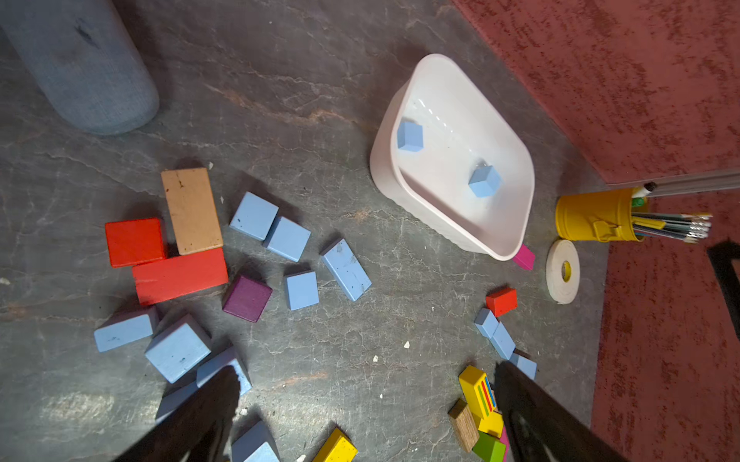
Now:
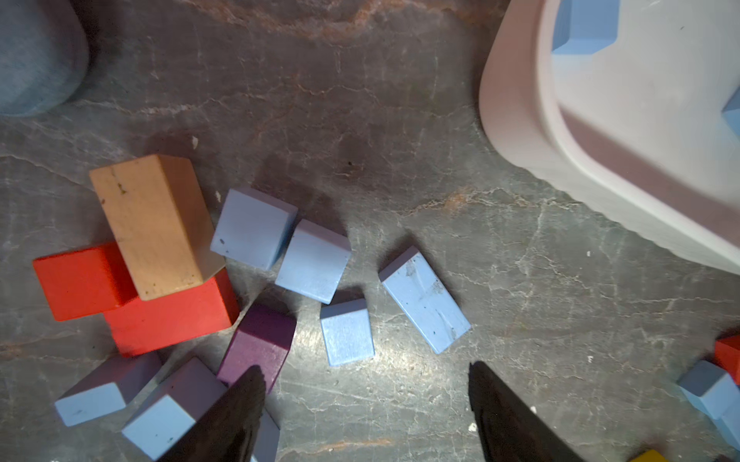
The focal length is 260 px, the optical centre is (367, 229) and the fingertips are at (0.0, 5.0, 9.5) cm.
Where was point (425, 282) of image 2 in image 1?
[347, 256]
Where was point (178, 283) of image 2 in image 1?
[207, 244]
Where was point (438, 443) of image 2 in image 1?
[355, 373]
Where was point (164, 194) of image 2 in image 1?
[208, 190]
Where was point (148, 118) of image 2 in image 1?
[181, 147]
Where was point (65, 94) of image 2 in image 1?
[138, 126]
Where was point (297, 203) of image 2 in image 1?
[277, 205]
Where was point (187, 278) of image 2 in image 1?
[214, 241]
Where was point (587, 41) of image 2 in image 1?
[413, 146]
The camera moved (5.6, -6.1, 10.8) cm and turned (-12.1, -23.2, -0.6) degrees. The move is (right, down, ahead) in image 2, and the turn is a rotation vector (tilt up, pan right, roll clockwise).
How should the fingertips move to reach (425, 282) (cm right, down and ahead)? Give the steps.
Same point in image 1: (347, 256)
Lens distortion: small
Without the rotation = (347, 256) rotated by (12.1, 23.2, 0.6) degrees = (456, 200)
Parallax in y = 200 − 282 = -82 px
Pixels from centre = 200 − 229 = -29 px
Depth = (focal length × move down − pixels from centre × move ahead) ÷ parallax = (260 × (-6.1) − (-29) × 10.8) ÷ (-82) = (-1586 − (-313.2)) ÷ (-82) = -1272.8 ÷ (-82) = 15.5 cm
Right of the camera ≈ 3.5 cm
Down from the camera ≈ 3.0 cm
Offset = (right, down, depth) − fingertips = (3.5, 3.0, 15.5) − (0.0, 5.0, 9.5) = (3.5, -2.0, 6.0) cm
Between the fingers? no
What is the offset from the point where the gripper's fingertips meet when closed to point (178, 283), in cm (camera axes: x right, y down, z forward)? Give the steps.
Same point in image 1: (207, 244)
Lens distortion: small
Without the rotation = (207, 244) rotated by (12.1, 23.2, 0.6) degrees = (328, 189)
Parallax in x = 328 − 178 = 150 px
Pixels from centre = 328 − 367 = -39 px
Depth = (focal length × move right − pixels from centre × move ahead) ÷ parallax = (260 × 5.6 − (-39) × 10.8) ÷ 150 = (1456 − (-421.2)) ÷ 150 = 1877.2 ÷ 150 = 12.5 cm
Right of the camera = (x − centre x) × depth ÷ focal length = (178 − 367) × 12.5 ÷ 260 = -9.1 cm
Down from the camera = (y − centre y) × depth ÷ focal length = (283 − 229) × 12.5 ÷ 260 = 2.6 cm
Offset = (right, down, depth) − fingertips = (-9.1, 2.6, 12.5) − (0.0, 5.0, 9.5) = (-9.1, -2.4, 3.0) cm
Between the fingers? no
